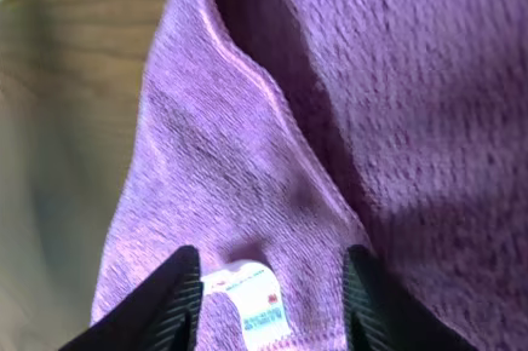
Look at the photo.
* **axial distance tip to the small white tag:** 18 millimetres
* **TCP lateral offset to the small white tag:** left 7 millimetres
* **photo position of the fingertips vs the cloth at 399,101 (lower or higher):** lower
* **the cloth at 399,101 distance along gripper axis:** 16 millimetres
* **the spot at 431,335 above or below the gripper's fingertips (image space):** below
